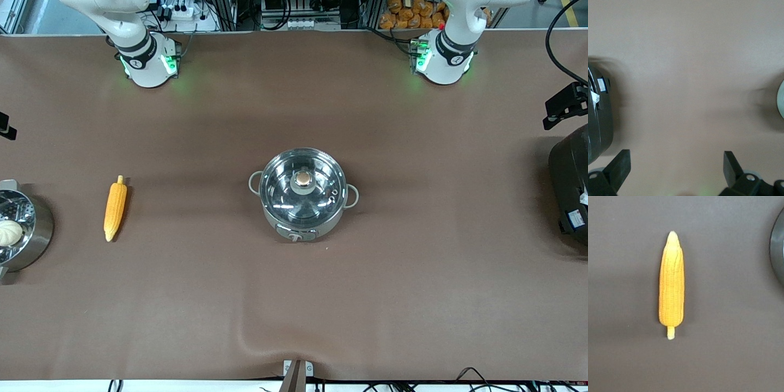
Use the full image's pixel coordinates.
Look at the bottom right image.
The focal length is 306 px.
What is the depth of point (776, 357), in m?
0.637
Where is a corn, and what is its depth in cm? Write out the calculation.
Pixel: (671, 288)
Opposite edges: (670, 339), (673, 231)
Apparent size = sqrt((673 - 670)^2 + (339 - 231)^2) = 108 px
True size ≈ 20.9 cm
Depth = focal length * true size / apparent size = 306 * 20.9 / 108 = 59.2 cm
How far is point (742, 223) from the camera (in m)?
0.575
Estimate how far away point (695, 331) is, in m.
0.630
